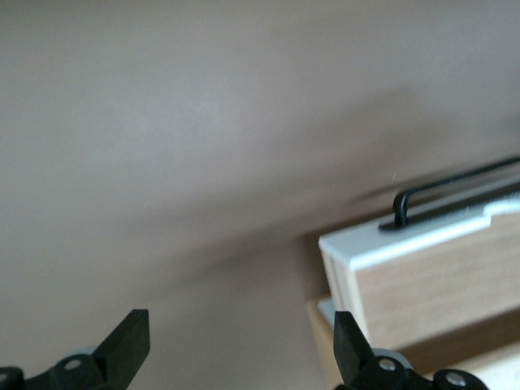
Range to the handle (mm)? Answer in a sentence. Measured from the camera, the handle is 317 mm away.
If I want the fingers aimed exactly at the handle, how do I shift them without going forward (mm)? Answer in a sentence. Centering the claw on the handle means moving it 151 mm right and 48 mm up.
